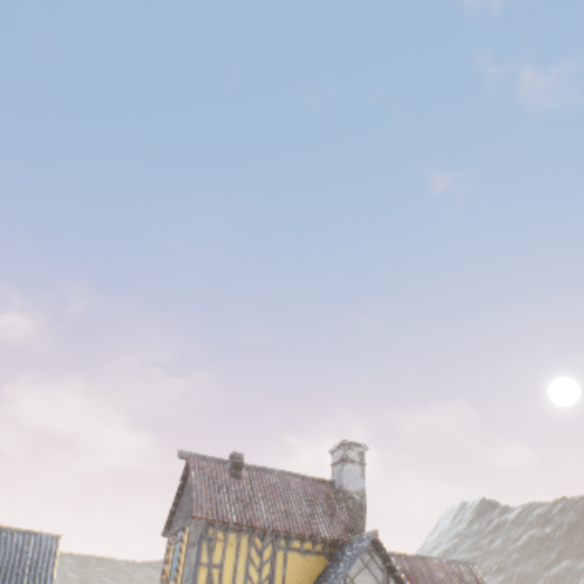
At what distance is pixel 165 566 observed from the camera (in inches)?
789

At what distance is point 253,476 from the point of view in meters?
21.8

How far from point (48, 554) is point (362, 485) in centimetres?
1479

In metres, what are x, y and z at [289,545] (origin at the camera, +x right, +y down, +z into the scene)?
(-0.09, 10.10, 19.21)

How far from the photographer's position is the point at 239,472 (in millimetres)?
21474

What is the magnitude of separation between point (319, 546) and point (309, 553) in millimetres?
525

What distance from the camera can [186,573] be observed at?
17263 mm

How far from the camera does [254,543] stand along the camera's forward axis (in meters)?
18.7

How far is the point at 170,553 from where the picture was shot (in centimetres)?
2012

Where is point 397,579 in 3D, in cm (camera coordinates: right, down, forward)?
(392, 1092, 1801)

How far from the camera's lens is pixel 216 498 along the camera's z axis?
64.0ft

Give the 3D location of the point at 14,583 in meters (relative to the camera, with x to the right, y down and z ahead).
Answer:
(-11.70, 12.54, 20.88)

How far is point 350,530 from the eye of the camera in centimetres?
2061

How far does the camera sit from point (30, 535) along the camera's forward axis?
77.1 ft
